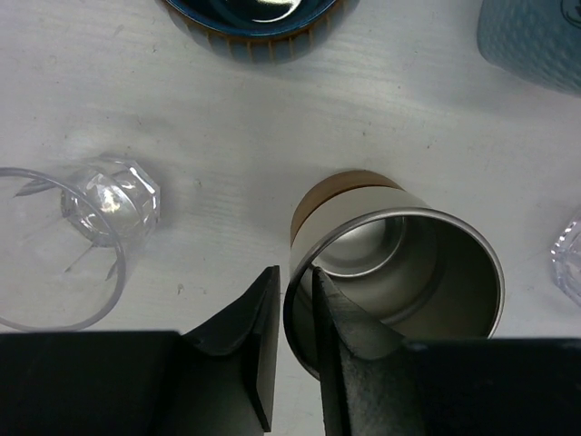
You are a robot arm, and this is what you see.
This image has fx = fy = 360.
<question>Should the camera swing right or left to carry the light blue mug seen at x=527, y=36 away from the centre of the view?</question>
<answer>Left</answer>
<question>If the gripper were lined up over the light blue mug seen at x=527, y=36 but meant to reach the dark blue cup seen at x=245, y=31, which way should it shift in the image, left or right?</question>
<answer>Left</answer>
